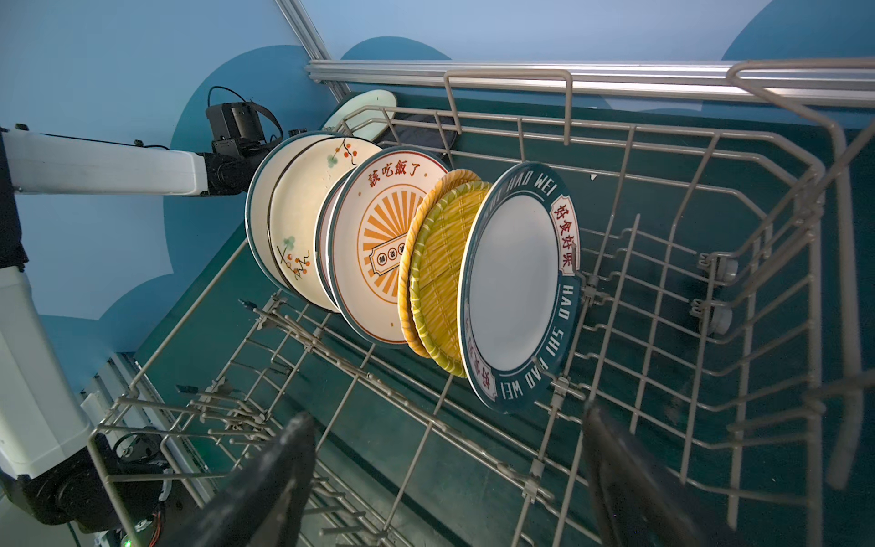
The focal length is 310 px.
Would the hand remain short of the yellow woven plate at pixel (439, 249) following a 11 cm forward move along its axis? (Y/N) Y
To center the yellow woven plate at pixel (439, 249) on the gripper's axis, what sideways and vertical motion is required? right by 0.2 cm; down by 3.6 cm
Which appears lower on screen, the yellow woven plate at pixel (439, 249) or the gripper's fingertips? the gripper's fingertips
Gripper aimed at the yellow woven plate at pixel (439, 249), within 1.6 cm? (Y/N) N
